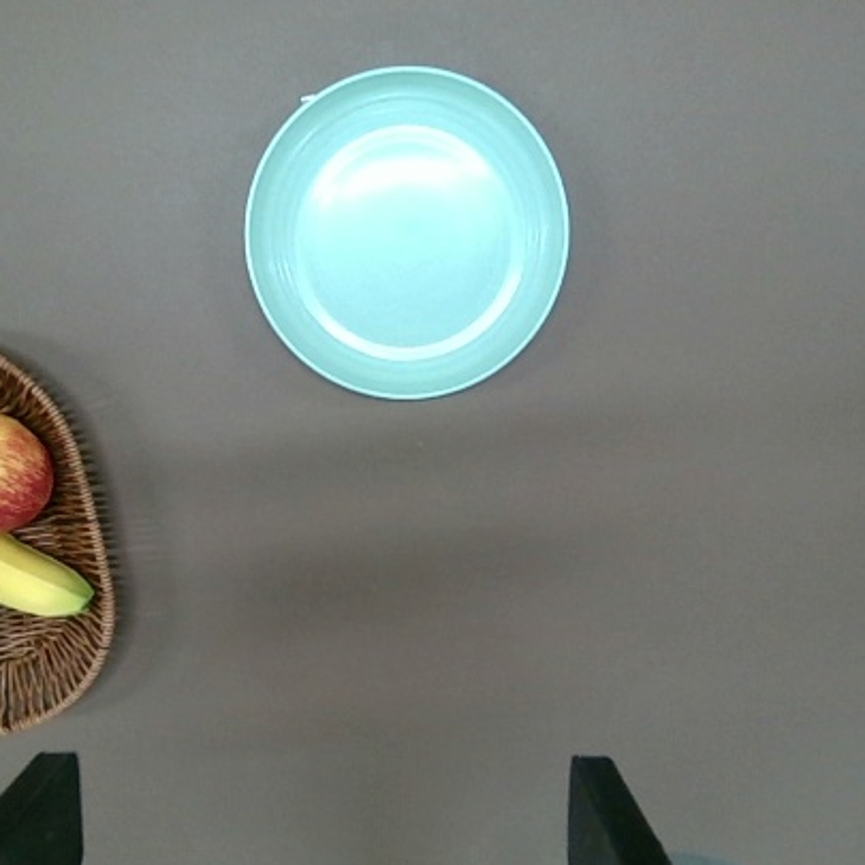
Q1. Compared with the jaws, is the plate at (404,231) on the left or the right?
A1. Right.

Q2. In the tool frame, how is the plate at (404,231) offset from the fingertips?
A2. Right 2.5 centimeters, up 17.4 centimeters, forward 37.5 centimeters.

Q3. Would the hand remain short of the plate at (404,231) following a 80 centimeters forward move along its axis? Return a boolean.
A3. False

